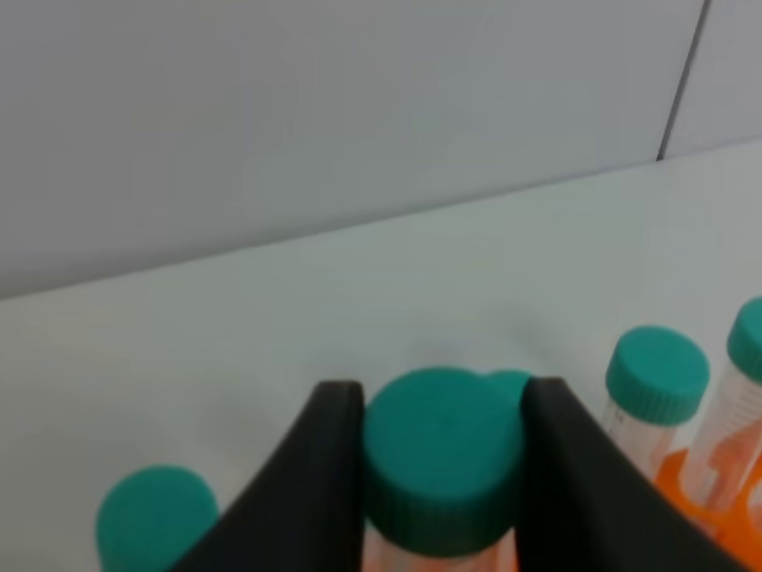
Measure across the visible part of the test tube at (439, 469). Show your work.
True span ≈ 1.8 cm
Opposite edges: (364, 469), (521, 470)
Span in pixels = √((521 − 364)² + (470 − 469)²) = 157 px
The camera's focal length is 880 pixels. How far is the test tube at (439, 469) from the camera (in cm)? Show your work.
Distance = focal length × true span / span in pixels = 880 × 1.8 / 157 = 10.1 cm
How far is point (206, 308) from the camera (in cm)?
38.1
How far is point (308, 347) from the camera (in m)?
0.368
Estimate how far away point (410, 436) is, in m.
0.101
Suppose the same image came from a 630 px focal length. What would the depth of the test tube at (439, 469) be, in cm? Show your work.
Distance = focal length × true span / span in pixels = 630 × 1.8 / 157 = 7.2 cm
